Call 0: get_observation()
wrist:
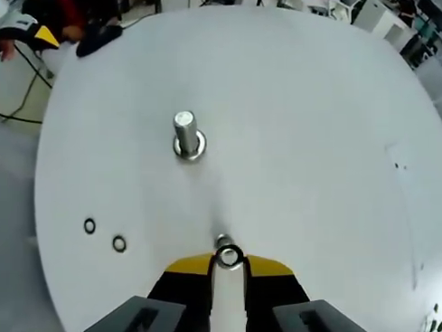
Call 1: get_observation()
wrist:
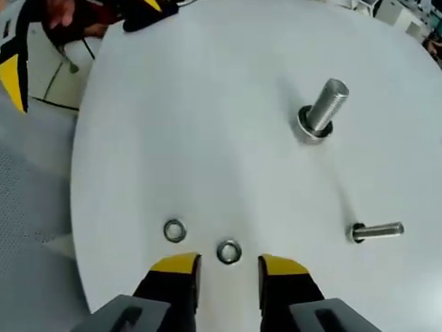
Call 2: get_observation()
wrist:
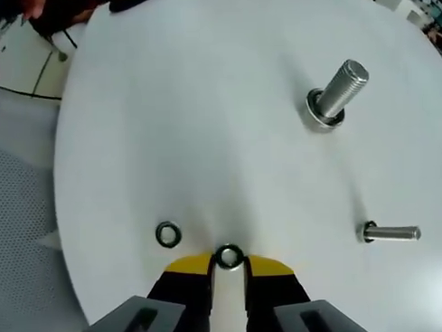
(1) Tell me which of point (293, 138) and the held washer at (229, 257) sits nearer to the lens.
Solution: The held washer at (229, 257).
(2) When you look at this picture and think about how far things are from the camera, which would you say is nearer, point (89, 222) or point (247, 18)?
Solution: Point (89, 222).
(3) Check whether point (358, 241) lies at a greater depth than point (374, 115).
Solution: No.
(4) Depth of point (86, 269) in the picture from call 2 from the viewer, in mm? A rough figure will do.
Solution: 113 mm.
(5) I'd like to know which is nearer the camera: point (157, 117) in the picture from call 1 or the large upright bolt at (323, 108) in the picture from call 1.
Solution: The large upright bolt at (323, 108) in the picture from call 1.
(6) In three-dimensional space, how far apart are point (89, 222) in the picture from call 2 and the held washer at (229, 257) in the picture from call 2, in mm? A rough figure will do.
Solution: 114 mm.
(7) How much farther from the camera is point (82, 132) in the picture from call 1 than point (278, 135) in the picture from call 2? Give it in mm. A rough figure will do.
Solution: 39 mm.
